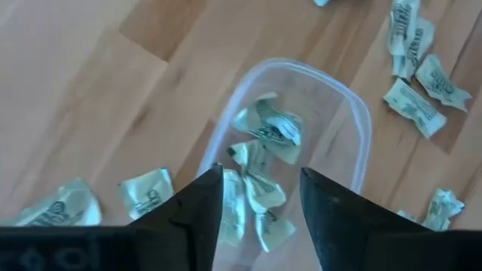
What's the camera depth reading for the thin packet near (405, 101) in inches? Just the number.
8.5
Is the thin packet near (405, 101) small enough across to fit a 1.4 inches opening? Write 1 for yes and 0 for no.
1
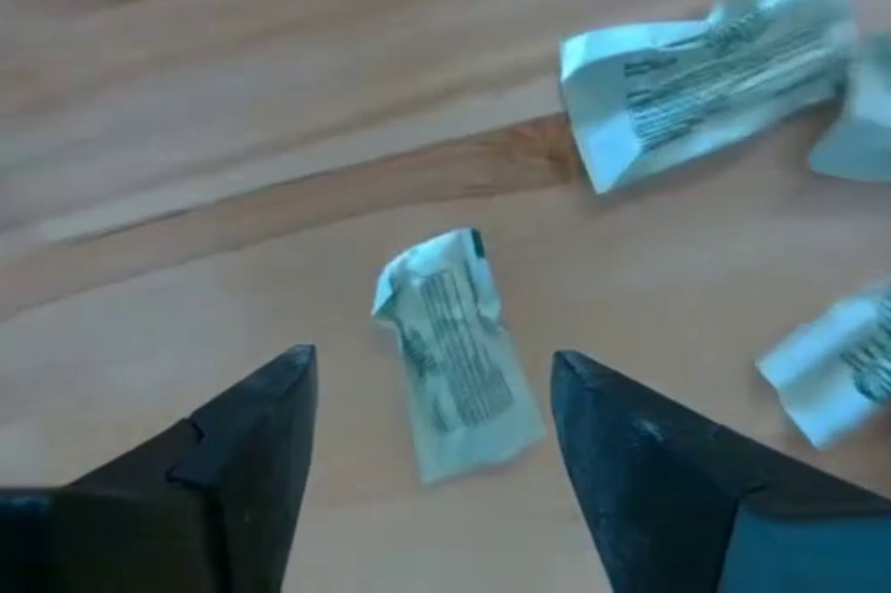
What's the camera depth reading for the thin packet near (474, 409) in inches? Just the number.
5.8
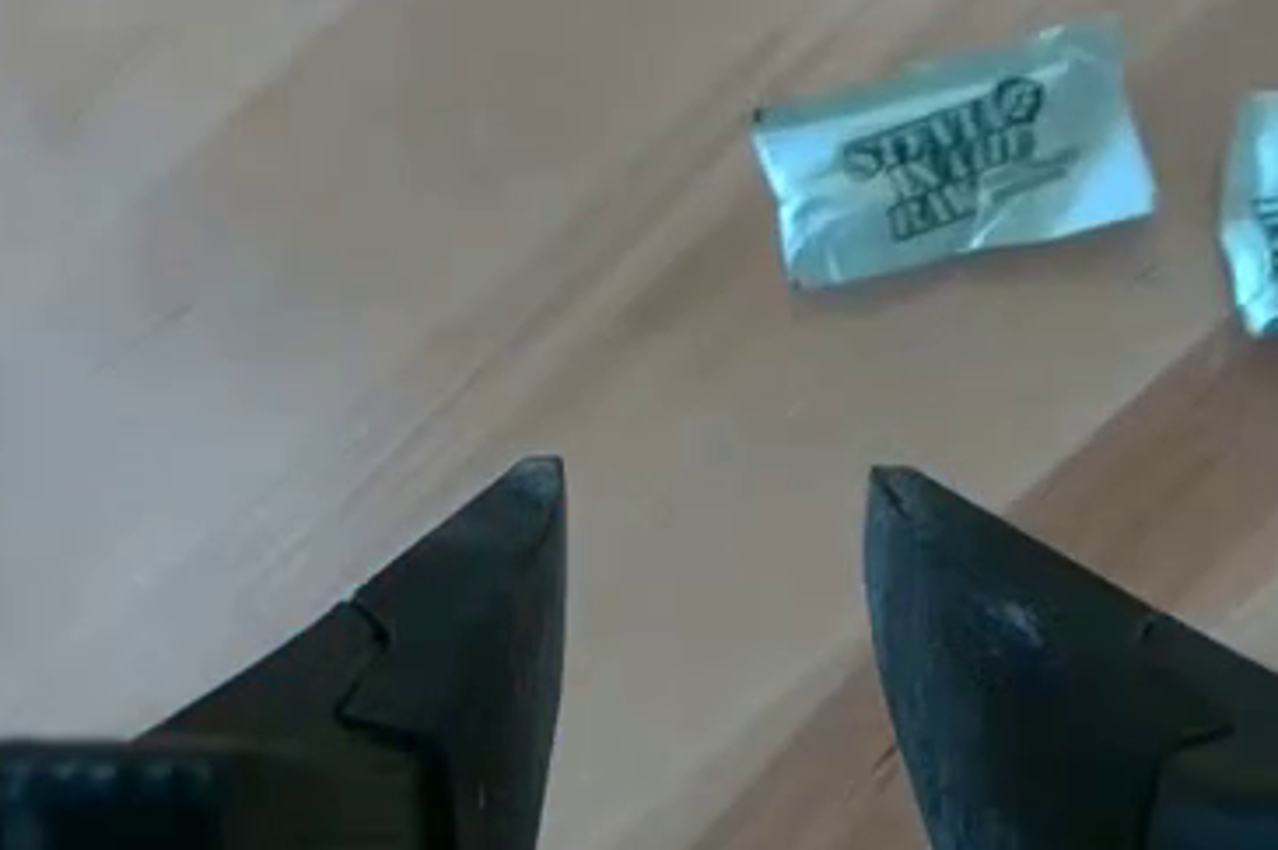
What's the camera depth reading for the thin packet near (943, 162) in inches? Just the number.
7.1
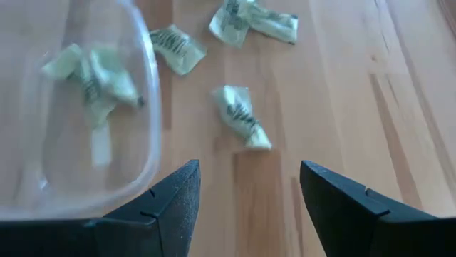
What's the camera depth reading for the thin packet near (182, 52) in inches? Just the number.
7.5
